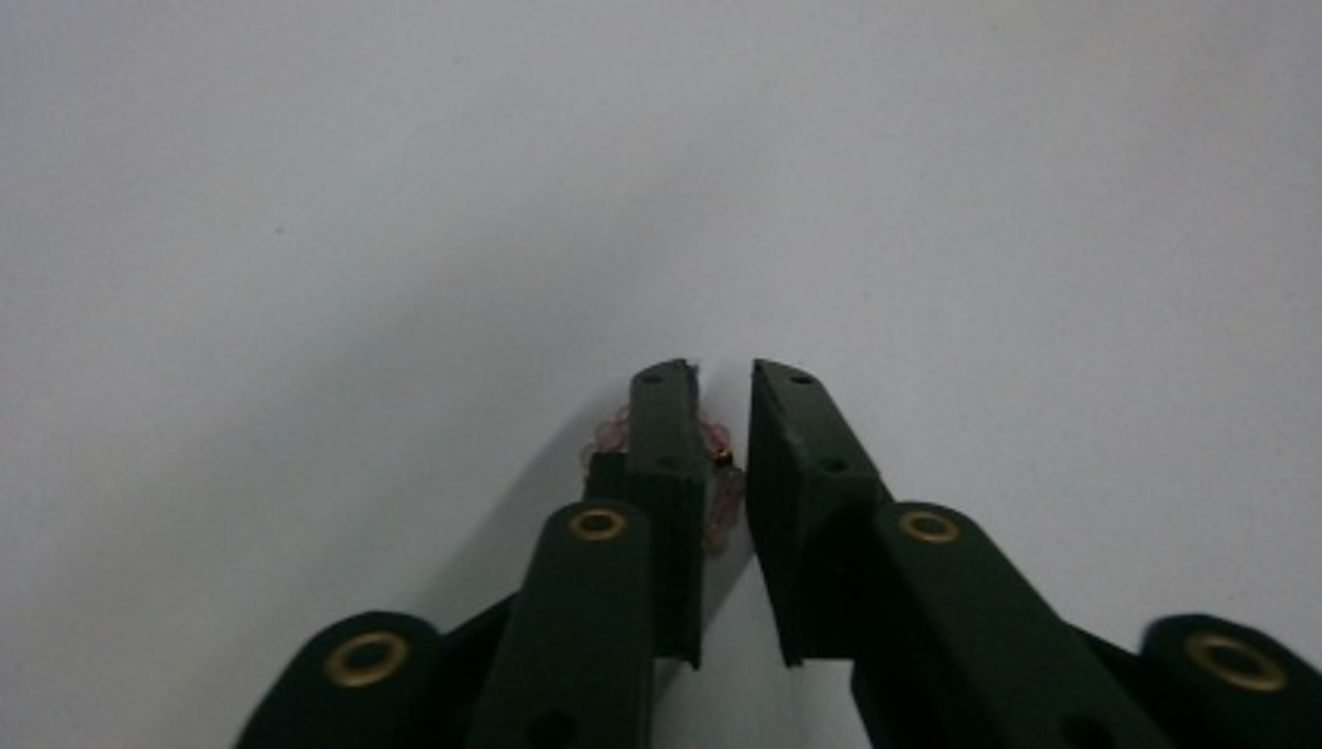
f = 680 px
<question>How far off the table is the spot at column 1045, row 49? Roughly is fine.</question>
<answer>roughly 0 centimetres</answer>
